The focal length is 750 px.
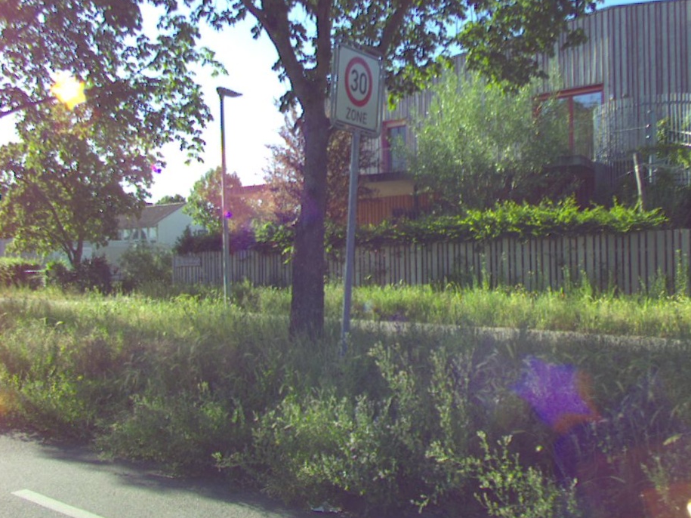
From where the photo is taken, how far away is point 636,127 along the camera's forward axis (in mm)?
22032

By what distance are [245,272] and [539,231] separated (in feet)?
30.2

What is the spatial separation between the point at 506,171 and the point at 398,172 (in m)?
4.17

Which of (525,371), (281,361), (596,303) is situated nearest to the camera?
(525,371)

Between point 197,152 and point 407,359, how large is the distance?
38.8 ft

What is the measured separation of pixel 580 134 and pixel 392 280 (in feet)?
23.1

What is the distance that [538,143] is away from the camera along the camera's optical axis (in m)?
19.5

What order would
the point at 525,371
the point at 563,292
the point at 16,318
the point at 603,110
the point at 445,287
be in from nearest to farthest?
1. the point at 525,371
2. the point at 16,318
3. the point at 563,292
4. the point at 445,287
5. the point at 603,110

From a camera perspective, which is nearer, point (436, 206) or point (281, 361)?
point (281, 361)

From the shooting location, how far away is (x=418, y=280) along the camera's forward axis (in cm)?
1870

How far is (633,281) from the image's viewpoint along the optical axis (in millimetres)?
15787

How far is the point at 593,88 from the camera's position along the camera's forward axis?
75.3ft

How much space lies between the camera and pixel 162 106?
15.8 meters

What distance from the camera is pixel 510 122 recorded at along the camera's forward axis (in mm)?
20681

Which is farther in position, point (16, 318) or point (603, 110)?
point (603, 110)

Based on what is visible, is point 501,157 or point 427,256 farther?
point 501,157

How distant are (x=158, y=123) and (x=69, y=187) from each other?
1668cm

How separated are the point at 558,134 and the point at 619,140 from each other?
3.84 meters

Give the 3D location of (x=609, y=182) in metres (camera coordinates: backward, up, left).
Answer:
(-19.99, 1.93, -6.80)

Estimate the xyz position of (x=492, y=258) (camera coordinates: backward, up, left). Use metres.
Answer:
(-17.53, 0.01, -3.33)

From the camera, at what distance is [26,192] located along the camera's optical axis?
25.8m

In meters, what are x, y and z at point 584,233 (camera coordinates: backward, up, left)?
(-16.19, 0.53, -4.99)

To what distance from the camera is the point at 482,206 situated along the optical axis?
17.9m
